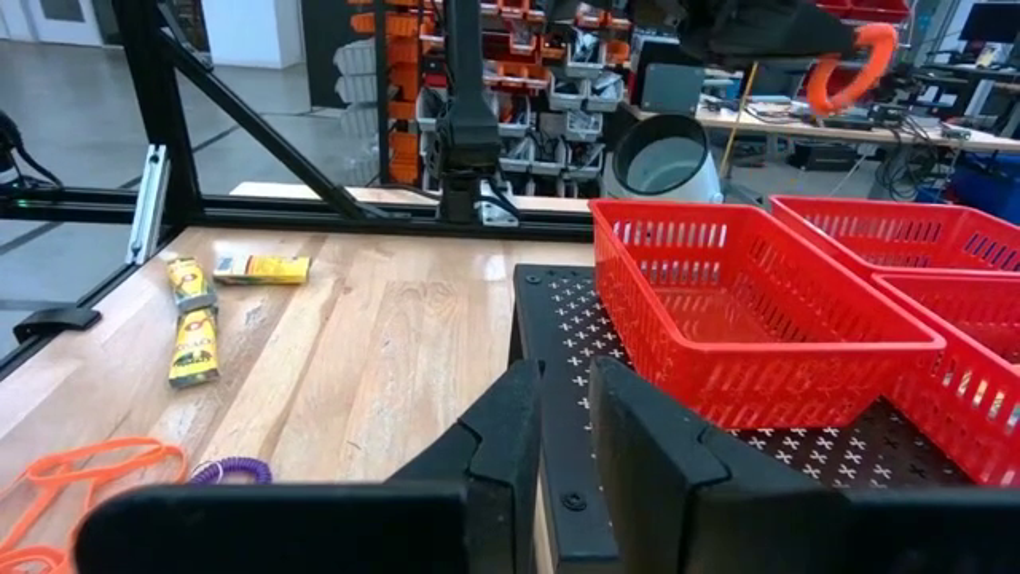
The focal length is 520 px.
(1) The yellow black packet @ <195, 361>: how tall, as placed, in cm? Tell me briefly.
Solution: Its top is 2.2 cm up.
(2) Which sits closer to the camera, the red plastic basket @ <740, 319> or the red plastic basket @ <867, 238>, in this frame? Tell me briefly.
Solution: Going with the red plastic basket @ <740, 319>.
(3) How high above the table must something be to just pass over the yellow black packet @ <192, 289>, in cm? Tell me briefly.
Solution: It reaches 2.2 cm.
